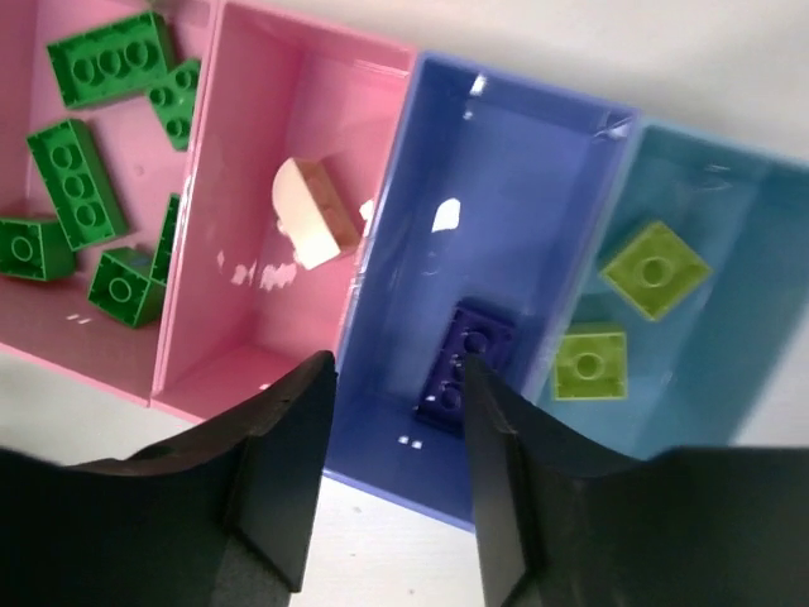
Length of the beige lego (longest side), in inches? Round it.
2 inches
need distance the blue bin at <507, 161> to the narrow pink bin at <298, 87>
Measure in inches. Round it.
4 inches
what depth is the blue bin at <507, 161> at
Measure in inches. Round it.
9 inches
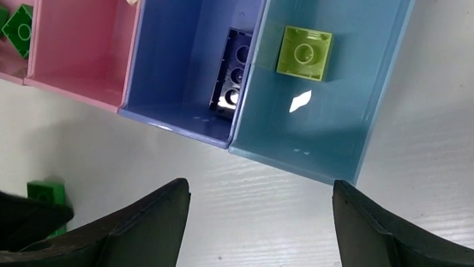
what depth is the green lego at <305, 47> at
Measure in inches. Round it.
9 inches
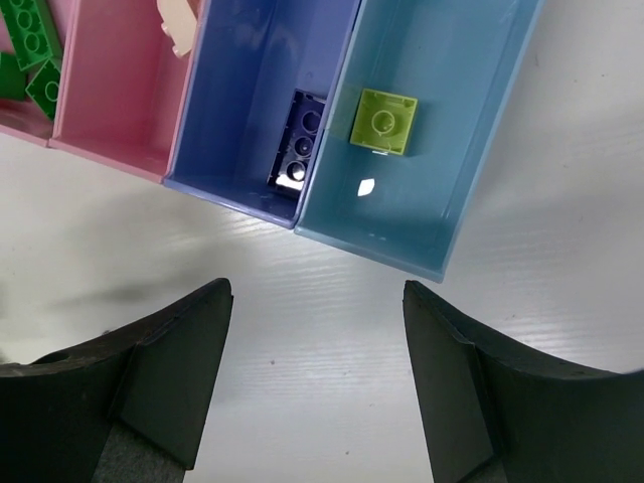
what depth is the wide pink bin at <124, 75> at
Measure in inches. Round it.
10 inches
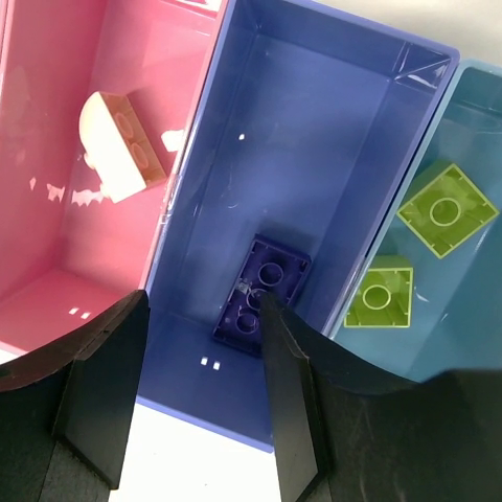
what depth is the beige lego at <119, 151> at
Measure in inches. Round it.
7 inches
